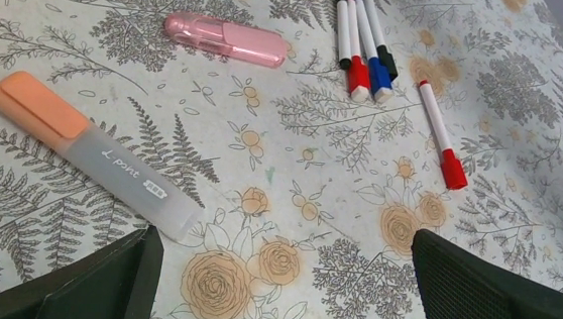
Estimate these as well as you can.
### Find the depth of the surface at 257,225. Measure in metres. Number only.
0.26

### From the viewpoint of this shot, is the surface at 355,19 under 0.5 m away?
Yes

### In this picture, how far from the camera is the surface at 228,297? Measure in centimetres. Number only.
23

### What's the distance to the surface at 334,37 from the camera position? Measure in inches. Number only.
15

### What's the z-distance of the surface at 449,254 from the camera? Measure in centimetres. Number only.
11

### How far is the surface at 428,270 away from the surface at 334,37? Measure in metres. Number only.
0.28

